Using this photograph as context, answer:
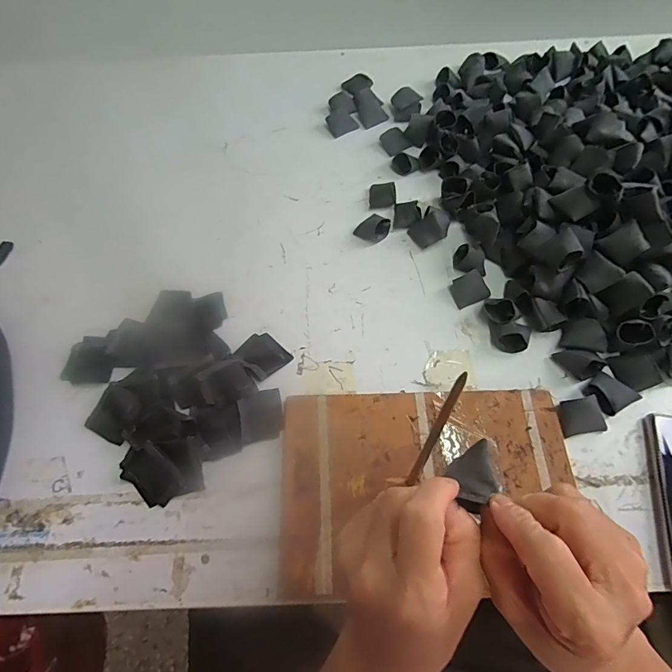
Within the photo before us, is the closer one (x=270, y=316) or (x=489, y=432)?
(x=489, y=432)

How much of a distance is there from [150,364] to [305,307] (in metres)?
0.18

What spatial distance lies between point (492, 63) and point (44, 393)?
838 millimetres

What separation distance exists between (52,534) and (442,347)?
0.43 m

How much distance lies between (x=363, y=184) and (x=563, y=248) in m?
0.29

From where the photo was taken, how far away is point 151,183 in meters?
0.63

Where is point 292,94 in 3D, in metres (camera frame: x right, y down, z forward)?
(-0.074, -0.407, 0.706)

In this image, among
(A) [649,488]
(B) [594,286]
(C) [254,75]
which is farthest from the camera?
(C) [254,75]

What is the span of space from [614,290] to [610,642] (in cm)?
37.7

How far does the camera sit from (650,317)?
0.45m

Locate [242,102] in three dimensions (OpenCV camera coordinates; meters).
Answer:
(-0.159, -0.396, 0.713)

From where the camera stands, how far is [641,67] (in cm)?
68.9

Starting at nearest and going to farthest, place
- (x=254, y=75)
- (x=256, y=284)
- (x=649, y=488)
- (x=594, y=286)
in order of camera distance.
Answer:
(x=649, y=488) → (x=594, y=286) → (x=256, y=284) → (x=254, y=75)

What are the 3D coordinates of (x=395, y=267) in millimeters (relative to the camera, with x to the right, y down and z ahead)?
(76, -87, 533)

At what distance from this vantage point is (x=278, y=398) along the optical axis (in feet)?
1.46

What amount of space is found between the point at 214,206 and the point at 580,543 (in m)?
0.56

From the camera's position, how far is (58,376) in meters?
0.46

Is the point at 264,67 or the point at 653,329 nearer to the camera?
the point at 653,329

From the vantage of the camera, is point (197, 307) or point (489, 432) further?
point (197, 307)

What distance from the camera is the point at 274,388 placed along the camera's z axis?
0.45 m

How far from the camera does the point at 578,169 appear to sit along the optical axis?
1.729 feet

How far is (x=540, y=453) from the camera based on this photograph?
0.41 m

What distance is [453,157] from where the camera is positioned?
1.946 feet
